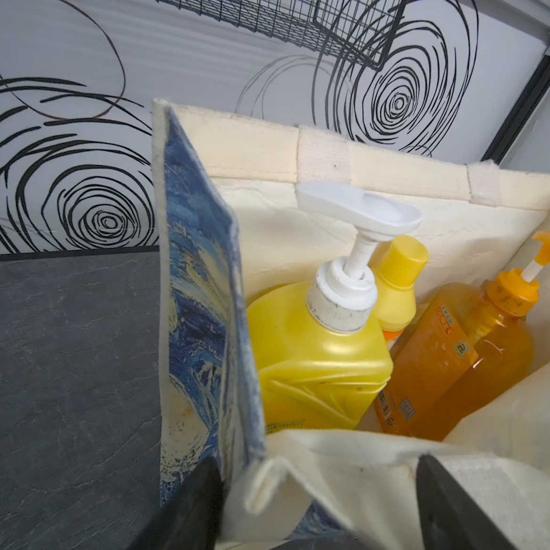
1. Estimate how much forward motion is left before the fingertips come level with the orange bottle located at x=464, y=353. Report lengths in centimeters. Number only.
15.7
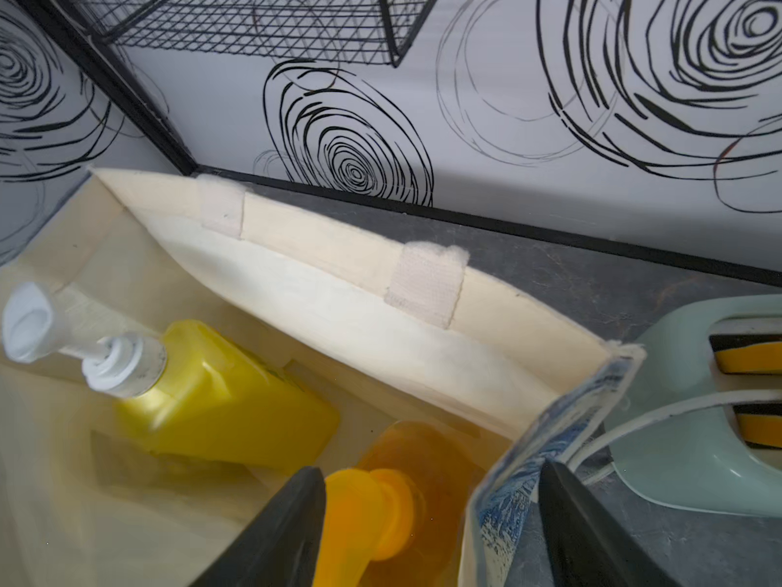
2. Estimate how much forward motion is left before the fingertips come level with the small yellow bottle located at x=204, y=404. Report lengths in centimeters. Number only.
10.1
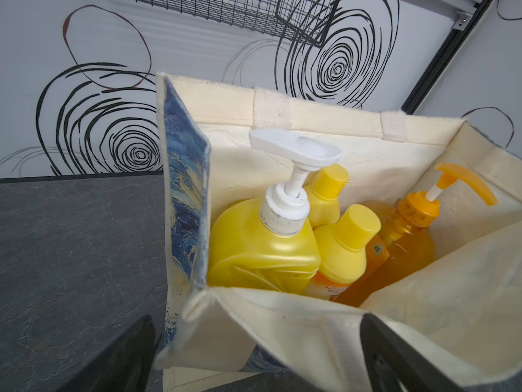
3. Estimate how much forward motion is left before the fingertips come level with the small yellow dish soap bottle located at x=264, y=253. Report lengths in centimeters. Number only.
6.4
